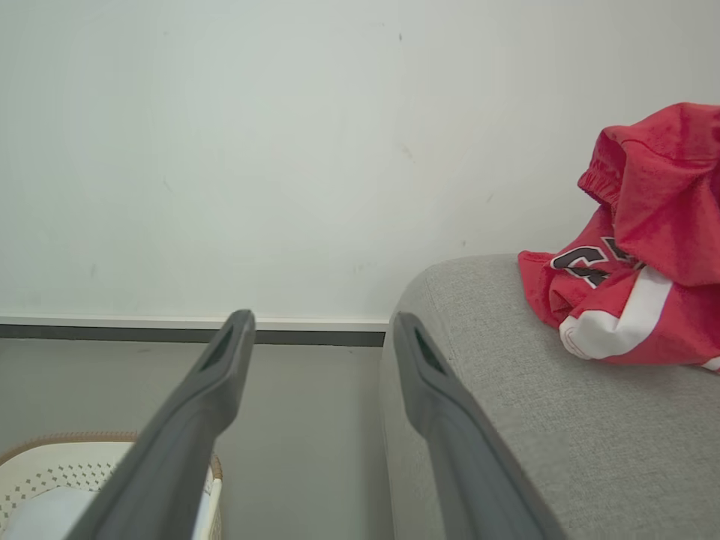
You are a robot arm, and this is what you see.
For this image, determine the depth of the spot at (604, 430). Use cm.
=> 23.7
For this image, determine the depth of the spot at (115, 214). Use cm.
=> 68.4
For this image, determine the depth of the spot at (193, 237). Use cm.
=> 71.1
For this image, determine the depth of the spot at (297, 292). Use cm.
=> 77.8
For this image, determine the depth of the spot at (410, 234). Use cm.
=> 72.5
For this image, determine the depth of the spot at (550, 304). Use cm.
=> 31.7
